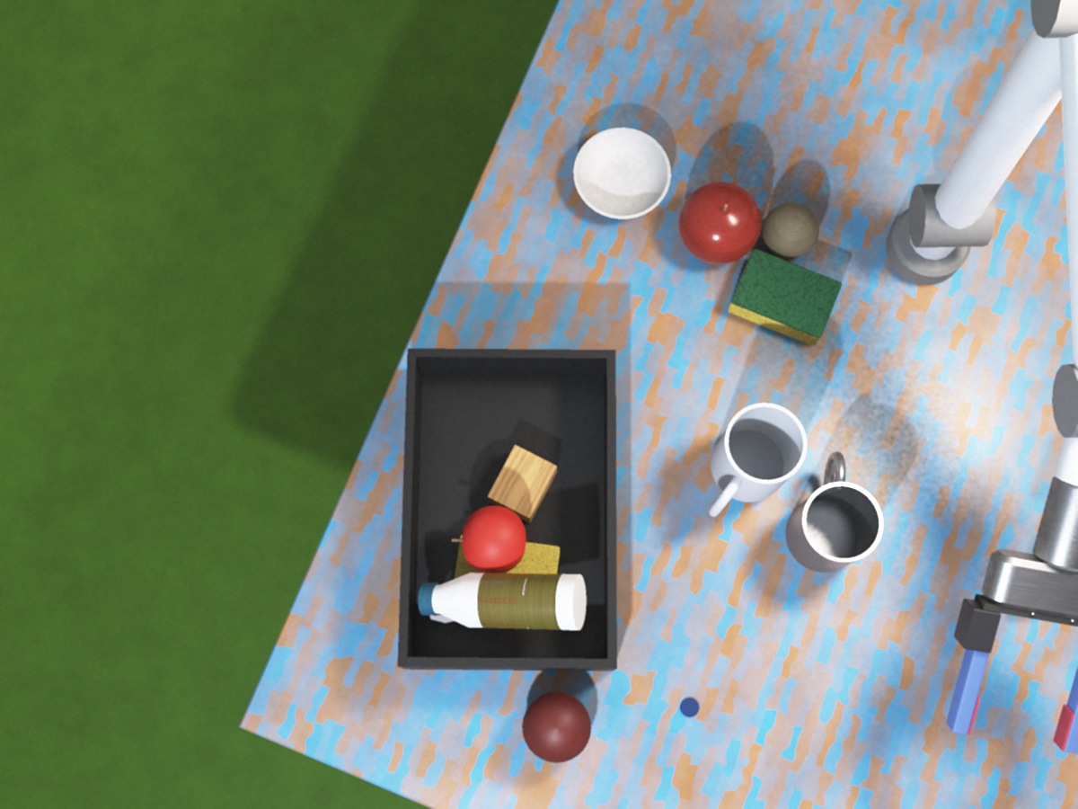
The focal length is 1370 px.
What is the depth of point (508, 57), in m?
2.402
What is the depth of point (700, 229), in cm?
134.9
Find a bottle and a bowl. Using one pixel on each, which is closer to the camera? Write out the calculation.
Bottle: at (508, 600), depth ≈ 122.5 cm
Bowl: at (622, 173), depth ≈ 143.0 cm
Depths: 122.5 < 143.0
Closer to the camera: bottle
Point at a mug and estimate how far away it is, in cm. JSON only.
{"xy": [757, 453], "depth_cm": 136.3}
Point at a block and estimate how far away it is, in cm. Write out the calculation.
Pixel: (522, 483)
Opposite edges: (509, 509), (537, 456)
Span in the image = sqrt((537 - 509)^2 + (509 - 456)^2) = 60 px
Physical span ≈ 5.8 cm
Distance = focal length * physical span / span in the image = 1370 * 5.8 / 60 = 132.4 cm
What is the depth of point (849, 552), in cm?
134.0
